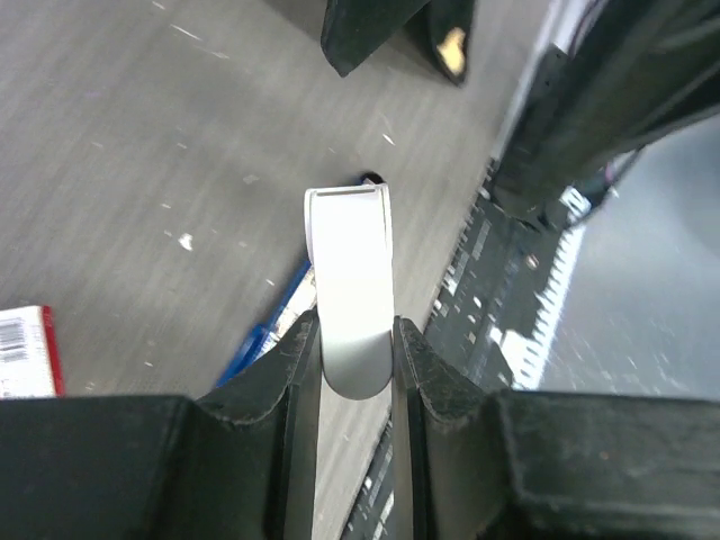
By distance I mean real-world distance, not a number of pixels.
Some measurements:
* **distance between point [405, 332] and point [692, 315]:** 54.4 cm
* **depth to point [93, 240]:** 27.6 cm
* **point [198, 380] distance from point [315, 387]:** 20.2 cm
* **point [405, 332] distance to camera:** 12.3 cm
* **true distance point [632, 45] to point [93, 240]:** 29.5 cm
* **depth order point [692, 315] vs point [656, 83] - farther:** point [692, 315]
